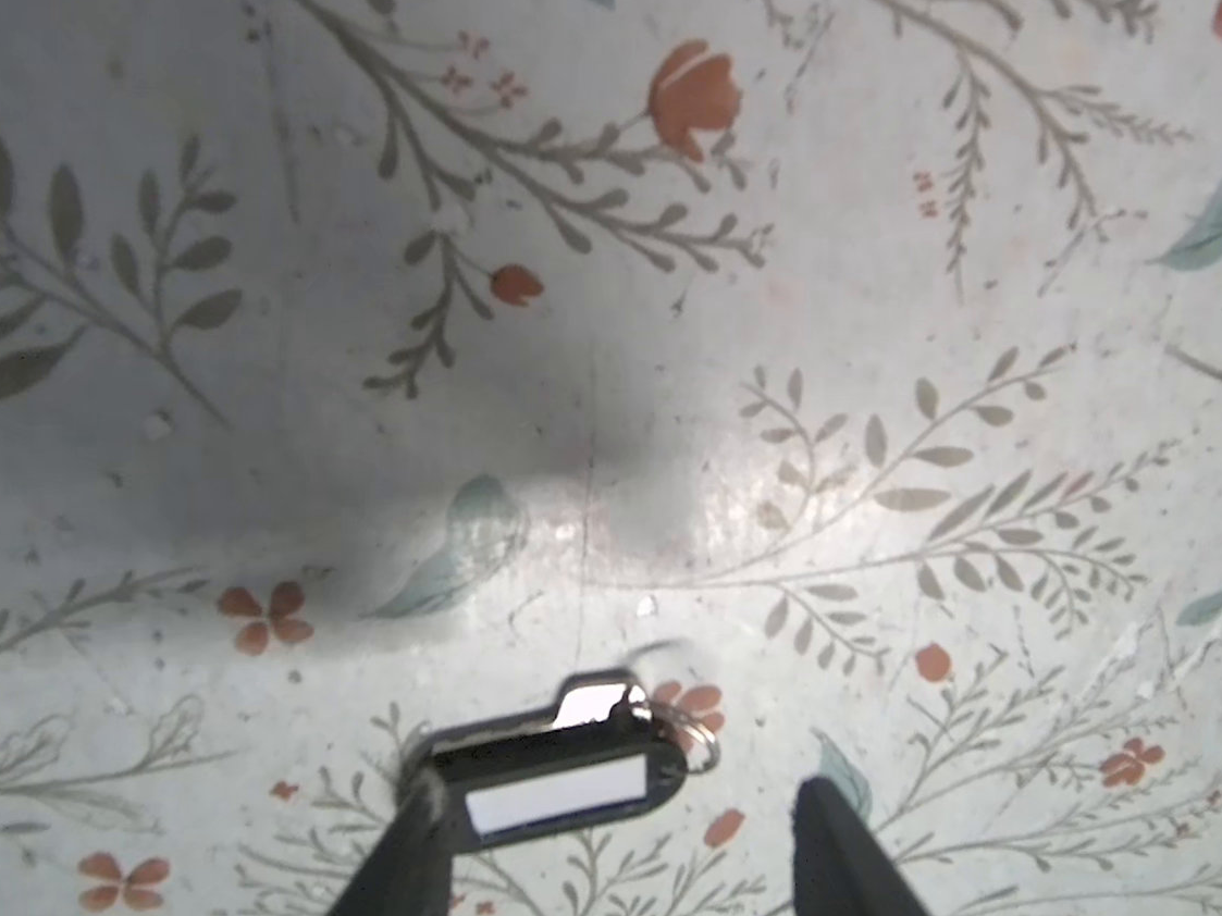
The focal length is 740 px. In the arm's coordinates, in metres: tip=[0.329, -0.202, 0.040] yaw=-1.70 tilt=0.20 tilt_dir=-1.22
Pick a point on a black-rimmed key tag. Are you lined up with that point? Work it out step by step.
Black-rimmed key tag: pixel (579, 764)
Spot straight below the gripper: (582, 673)
Error right in the image ≈ -0.001 m
Error up in the image ≈ -0.015 m
Image right, in the arm's axes = (cos(yaw), sin(yaw)) = (cos(-1.70), sin(-1.70)) = (-0.129, -0.992)
Image up, in the arm's axes = (-sin(yaw), cos(yaw)) = (0.992, -0.129)
Move = error right · image right + error up · image up = -0.001 · (-0.129, -0.992) + (-0.015) · (0.992, -0.129) = (-0.015, 0.003) m
Goal = tip + move = (0.329, -0.202) + (-0.015, 0.003) = (0.314, -0.199) m
Distance to move = √((-0.015)² + 0.003²) = 0.015 m
Lined up (within 0.02 m)? 0.015 < 0.02, so yes
